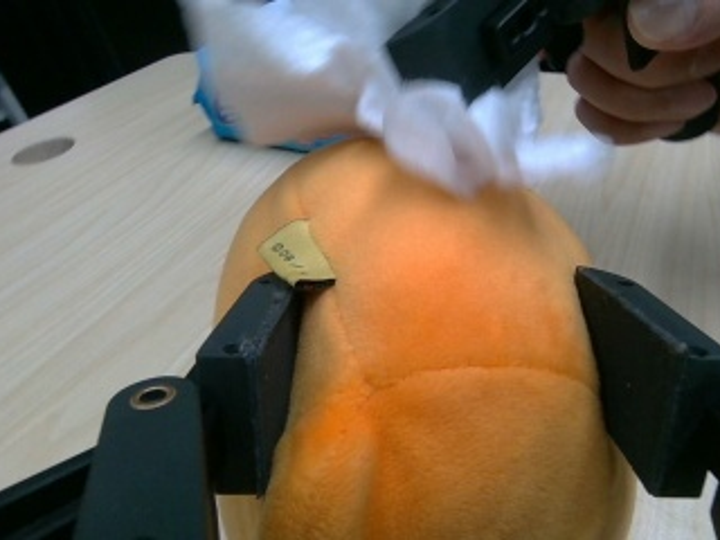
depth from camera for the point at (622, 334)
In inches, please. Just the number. 3.1
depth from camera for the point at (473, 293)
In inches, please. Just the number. 3.1
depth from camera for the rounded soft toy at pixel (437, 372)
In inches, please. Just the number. 2.9
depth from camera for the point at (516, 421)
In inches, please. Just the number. 2.8
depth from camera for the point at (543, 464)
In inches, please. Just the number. 2.8
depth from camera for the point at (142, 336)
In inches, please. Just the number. 9.7
